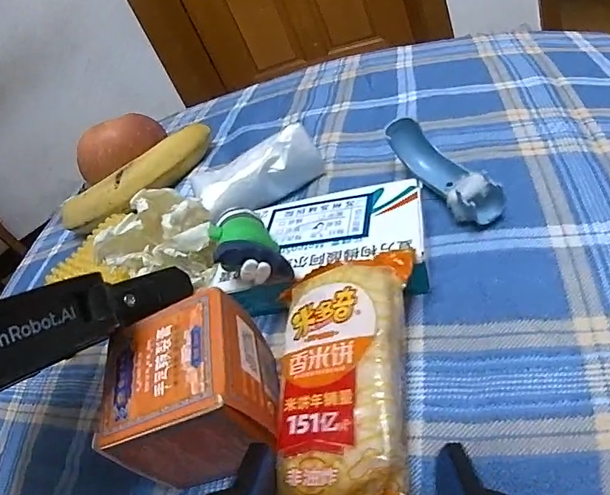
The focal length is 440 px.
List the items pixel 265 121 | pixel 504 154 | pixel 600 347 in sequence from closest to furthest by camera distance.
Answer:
pixel 600 347
pixel 504 154
pixel 265 121

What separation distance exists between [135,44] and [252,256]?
60.23 inches

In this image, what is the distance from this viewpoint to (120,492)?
0.146 meters

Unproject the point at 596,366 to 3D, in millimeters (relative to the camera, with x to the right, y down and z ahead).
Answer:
(93, 34, 115)

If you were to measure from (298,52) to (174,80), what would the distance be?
0.504 meters

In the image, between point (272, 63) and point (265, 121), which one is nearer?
point (265, 121)

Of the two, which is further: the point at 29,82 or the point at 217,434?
the point at 29,82

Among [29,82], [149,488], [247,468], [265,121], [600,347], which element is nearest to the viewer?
[247,468]

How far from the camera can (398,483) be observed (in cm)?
10.2

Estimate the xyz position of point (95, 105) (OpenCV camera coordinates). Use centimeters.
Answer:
(-79.4, -57.6, 149.4)

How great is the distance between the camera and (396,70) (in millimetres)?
330

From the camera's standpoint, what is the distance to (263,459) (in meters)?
0.099

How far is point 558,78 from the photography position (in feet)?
0.823

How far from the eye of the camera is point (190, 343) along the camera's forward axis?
12.5 cm

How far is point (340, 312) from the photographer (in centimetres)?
13.3

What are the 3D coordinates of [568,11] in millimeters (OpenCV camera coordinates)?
(1411, -1467, 1955)

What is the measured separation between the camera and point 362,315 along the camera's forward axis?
129mm

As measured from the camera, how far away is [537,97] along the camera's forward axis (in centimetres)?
23.9

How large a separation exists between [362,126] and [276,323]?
15.4cm

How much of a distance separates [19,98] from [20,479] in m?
1.747

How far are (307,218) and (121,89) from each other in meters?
1.564

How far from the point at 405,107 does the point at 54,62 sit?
1592mm

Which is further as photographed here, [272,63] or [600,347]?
[272,63]
